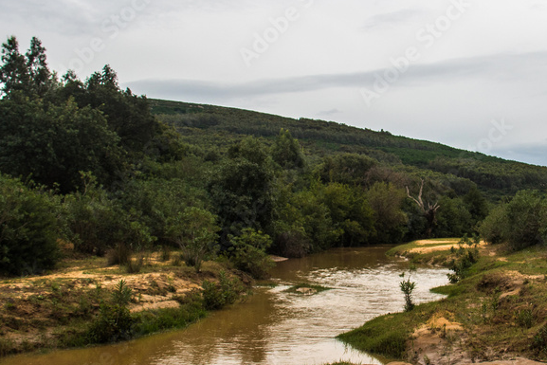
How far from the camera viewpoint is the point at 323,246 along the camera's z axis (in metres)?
46.1

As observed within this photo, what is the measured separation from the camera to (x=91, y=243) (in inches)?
988

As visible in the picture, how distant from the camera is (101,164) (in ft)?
117

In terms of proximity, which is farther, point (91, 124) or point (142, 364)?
point (91, 124)

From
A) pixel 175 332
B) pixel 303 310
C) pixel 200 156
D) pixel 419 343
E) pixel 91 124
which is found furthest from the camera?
pixel 200 156

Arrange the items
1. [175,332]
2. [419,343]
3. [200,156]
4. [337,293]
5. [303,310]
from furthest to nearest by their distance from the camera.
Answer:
[200,156] > [337,293] > [303,310] > [175,332] > [419,343]

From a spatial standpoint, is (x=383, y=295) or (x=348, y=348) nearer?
(x=348, y=348)

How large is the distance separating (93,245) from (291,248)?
52.4 ft

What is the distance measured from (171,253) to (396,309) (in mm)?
10975

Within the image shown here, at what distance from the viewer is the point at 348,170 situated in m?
63.0

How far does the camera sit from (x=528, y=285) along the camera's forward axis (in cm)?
1522

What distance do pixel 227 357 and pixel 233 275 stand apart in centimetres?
1046

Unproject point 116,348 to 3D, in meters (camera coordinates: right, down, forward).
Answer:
(-3.87, 4.16, 14.53)

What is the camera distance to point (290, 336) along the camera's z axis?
50.9 ft

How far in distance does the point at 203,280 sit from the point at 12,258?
245 inches

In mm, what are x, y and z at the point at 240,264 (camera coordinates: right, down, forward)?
(-1472, 3793, 26242)

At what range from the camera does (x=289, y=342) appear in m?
14.7

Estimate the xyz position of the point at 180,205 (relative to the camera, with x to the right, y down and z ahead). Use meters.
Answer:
(-4.57, 1.18, 29.07)

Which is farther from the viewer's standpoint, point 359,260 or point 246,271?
point 359,260

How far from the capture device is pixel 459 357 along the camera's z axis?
11.3m

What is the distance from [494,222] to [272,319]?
2219 centimetres

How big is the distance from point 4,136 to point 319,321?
2279cm

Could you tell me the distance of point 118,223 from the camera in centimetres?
2523
